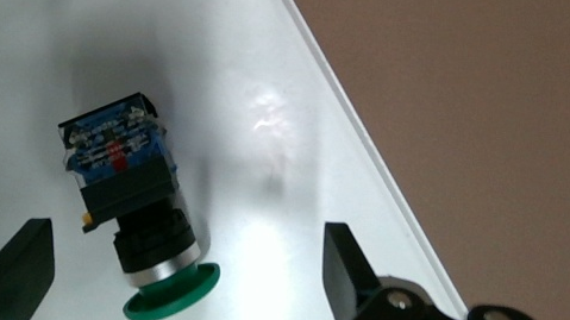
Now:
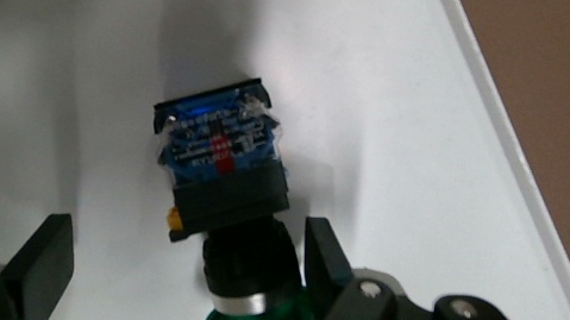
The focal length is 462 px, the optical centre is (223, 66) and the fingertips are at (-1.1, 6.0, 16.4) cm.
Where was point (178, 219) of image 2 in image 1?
[88, 213]
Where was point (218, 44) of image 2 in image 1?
[119, 69]
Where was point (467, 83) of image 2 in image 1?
[320, 84]
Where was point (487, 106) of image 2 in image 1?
[340, 101]
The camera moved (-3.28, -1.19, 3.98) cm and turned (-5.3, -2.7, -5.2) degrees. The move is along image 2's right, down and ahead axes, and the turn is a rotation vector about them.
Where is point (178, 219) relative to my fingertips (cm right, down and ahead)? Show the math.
In image 1: (88, 213)
Lens distortion: small
Without the rotation = (88, 213) rotated by (5.3, 2.7, 5.2) degrees = (104, 154)
Shift in x = 104 − 178 = -74 px
Pixels from centre = 104 − 223 = -119 px
Depth = (focal length × move right − pixels from centre × move ahead) / shift = (462 × (-3.28) − (-119) × 3.98) / (-74) = (-1515.36 − (-473.62)) / (-74) = -1041.74 / (-74) = 14.1 cm
Right of the camera = (x − centre x) × depth / focal length = (178 − 223) × 14.1 / 462 = -1.4 cm
Down from the camera = (y − centre y) × depth / focal length = (219 − 66) × 14.1 / 462 = 4.7 cm
Offset = (right, down, depth) − fingertips = (-1.4, 4.7, 14.1) − (-1.1, 6.0, 16.4) = (-0.3, -1.3, -2.3) cm
Between the fingers? maybe
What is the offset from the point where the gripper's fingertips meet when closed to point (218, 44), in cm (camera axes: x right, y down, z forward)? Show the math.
In image 1: (119, 69)
Lens distortion: small
Without the rotation = (119, 69) rotated by (5.3, 2.7, 5.2) degrees = (143, 18)
Shift in x = 143 − 218 = -75 px
Pixels from centre = 143 − 223 = -80 px
Depth = (focal length × move right − pixels from centre × move ahead) / shift = (462 × (-3.28) − (-80) × 3.98) / (-75) = (-1515.36 − (-318.4)) / (-75) = -1196.96 / (-75) = 16.0 cm
Right of the camera = (x − centre x) × depth / focal length = (218 − 223) × 16.0 / 462 = -0.2 cm
Down from the camera = (y − centre y) × depth / focal length = (44 − 66) × 16.0 / 462 = -0.8 cm
Offset = (right, down, depth) − fingertips = (-0.2, -0.8, 16.0) − (-1.1, 6.0, 16.4) = (0.9, -6.8, -0.4) cm
Between the fingers? no
